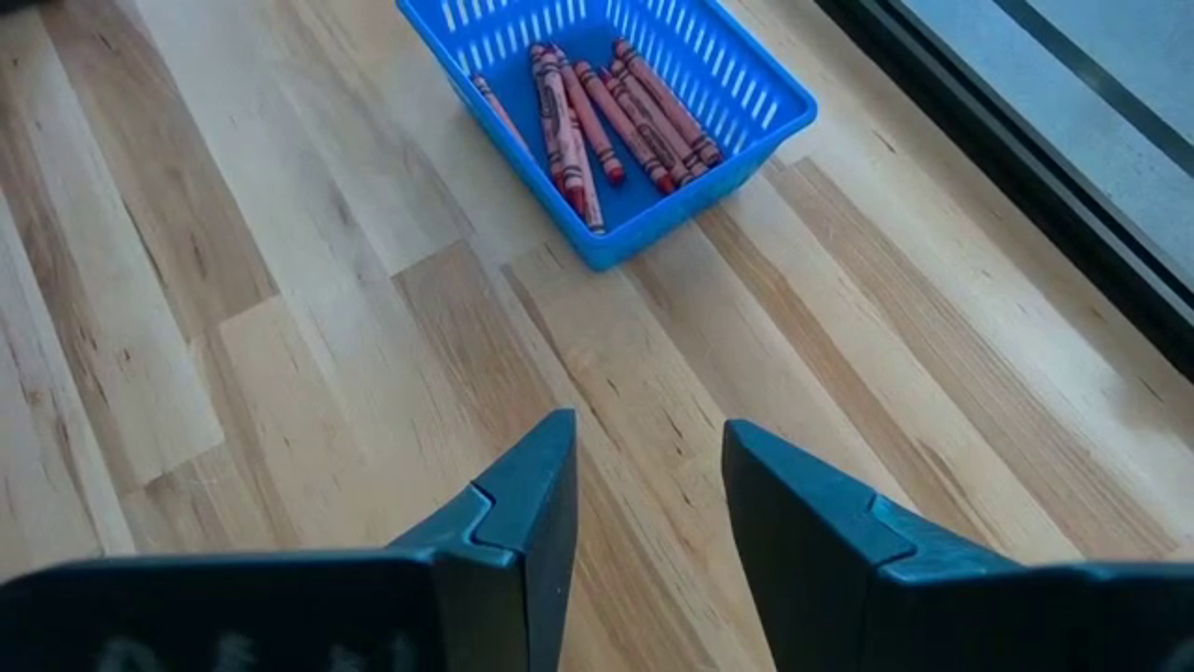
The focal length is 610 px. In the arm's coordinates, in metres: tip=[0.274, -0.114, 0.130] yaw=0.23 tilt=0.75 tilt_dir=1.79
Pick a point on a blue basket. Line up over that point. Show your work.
Blue basket: pixel (607, 112)
Where the gripper would land: (633, 518)
Offset right in the image ≈ -0.011 m
Offset up in the image ≈ 0.190 m
Image right, in the arm's axes = (cos(yaw), sin(yaw)) = (cos(0.23), sin(0.23)) = (0.974, 0.228)
Image up, in the arm's axes = (-sin(yaw), cos(yaw)) = (-0.228, 0.974)
Move = offset right × image right + offset up × image up = -0.011 × (0.974, 0.228) + 0.190 × (-0.228, 0.974) = (-0.054, 0.183) m
New position = tip + move = (0.274, -0.114) + (-0.054, 0.183) = (0.220, 0.069) m
Distance to move = √((-0.054)² + 0.183²) = 0.191 m
Lined up before the move (within 0.02 m)? 0.191 ≥ 0.02, so no
